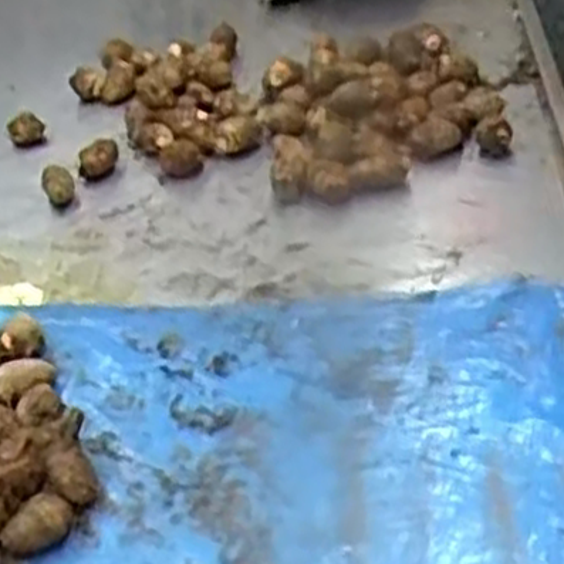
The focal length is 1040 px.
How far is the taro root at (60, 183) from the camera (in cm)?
110.0
